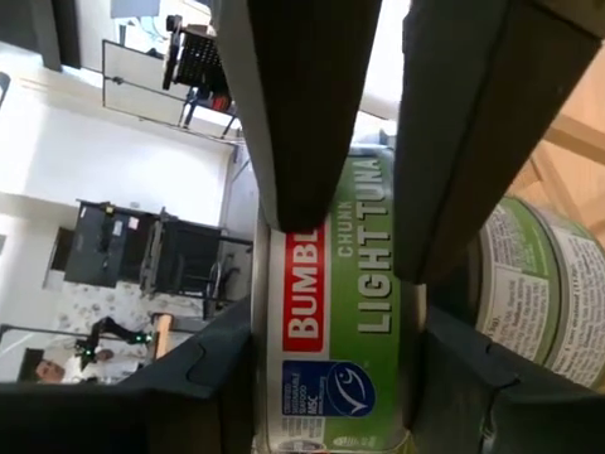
Q: Is it the spot at pixel (x=160, y=144) or the spot at pixel (x=155, y=255) that's farther from the camera?
A: spot at pixel (x=160, y=144)
Q: The spot at pixel (x=144, y=334) and the spot at pixel (x=315, y=143): which is further from the camera?
A: spot at pixel (x=144, y=334)
Q: What's the z-distance of the spot at pixel (x=146, y=97) from the camera in m? Just the number.
A: 4.21
Q: Is it the spot at pixel (x=109, y=184) or the spot at pixel (x=445, y=290) that's farther from the camera?
A: spot at pixel (x=109, y=184)
Q: Using depth, how far is the spot at pixel (x=144, y=334) from the spot at pixel (x=155, y=255) in m? Just the number.
A: 0.72
Q: How far do you reckon the spot at pixel (x=146, y=97) is from the spot at pixel (x=445, y=290) in m? Just the number.
A: 4.64
